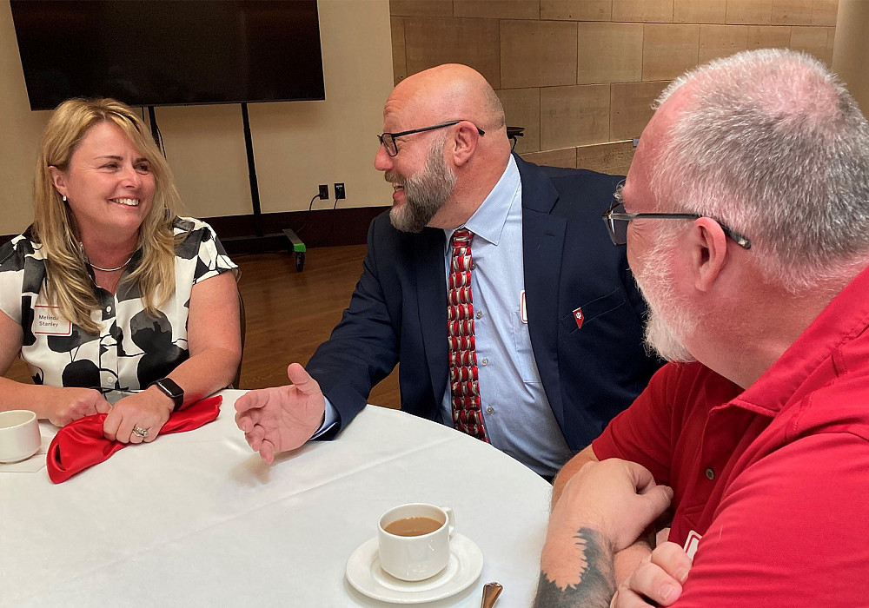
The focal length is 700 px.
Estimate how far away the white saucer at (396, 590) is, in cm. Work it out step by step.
Opposite edges: (344, 572), (483, 565)
Physical size ≈ 18.7 cm
Size in pixels = √((483 − 344)² + (572 − 565)²) = 139 px
Distance = focal length × physical size / size in pixels = 700 × 18.7 / 139 = 94.2 cm
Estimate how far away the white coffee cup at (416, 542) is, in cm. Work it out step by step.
Opposite edges: (415, 503), (415, 581)
Physical size ≈ 10.4 cm
Size in pixels = 581 − 503 = 78 px
Distance = focal length × physical size / size in pixels = 700 × 10.4 / 78 = 93.3 cm
